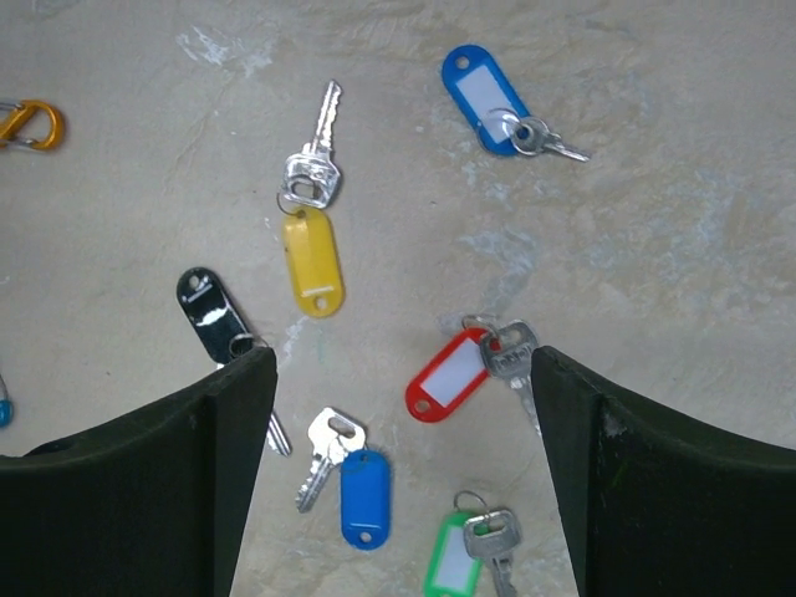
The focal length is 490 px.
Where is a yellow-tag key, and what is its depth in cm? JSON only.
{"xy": [307, 236], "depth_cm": 21.3}
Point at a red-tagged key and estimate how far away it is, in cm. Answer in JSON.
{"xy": [454, 373], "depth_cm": 20.8}
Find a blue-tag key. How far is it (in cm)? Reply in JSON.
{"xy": [366, 478], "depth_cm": 21.7}
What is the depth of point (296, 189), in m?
0.214
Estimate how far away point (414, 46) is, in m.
0.202
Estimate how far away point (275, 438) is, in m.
0.225
